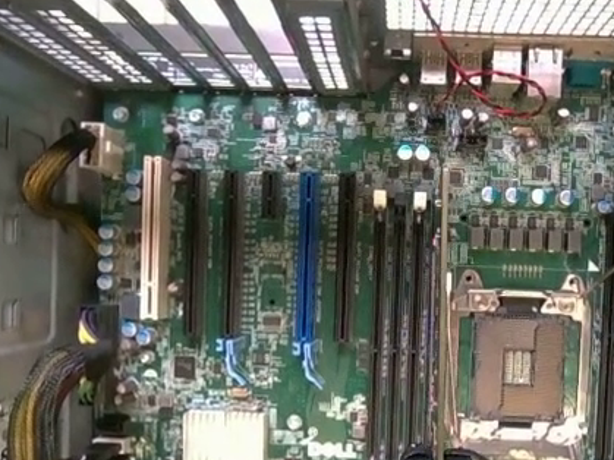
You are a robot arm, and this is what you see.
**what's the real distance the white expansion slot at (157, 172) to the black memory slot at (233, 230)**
4.9 cm

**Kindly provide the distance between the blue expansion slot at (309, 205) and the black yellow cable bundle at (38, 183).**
12.4 cm

